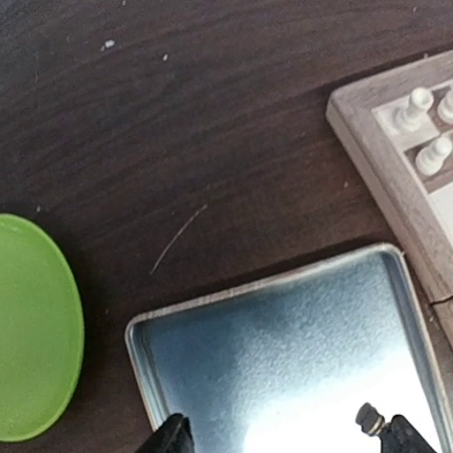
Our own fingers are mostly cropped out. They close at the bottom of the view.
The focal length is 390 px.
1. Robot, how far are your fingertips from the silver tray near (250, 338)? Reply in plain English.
Distance from the fingertips to the silver tray near (250, 338): 12.8 cm.
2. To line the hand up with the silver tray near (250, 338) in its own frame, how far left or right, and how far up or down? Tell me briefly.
You'd move 2.1 cm to the left and 5.9 cm down.
